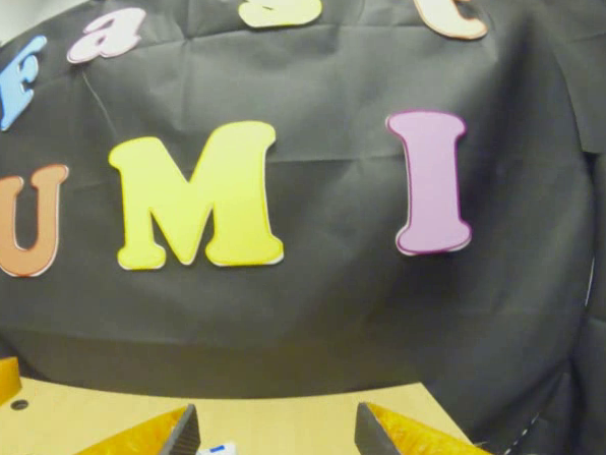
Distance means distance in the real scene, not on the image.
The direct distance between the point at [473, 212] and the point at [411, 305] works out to 10 inches.
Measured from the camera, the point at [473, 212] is 24 inches away.
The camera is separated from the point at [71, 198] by 24 inches.
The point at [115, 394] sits 23 inches from the camera.
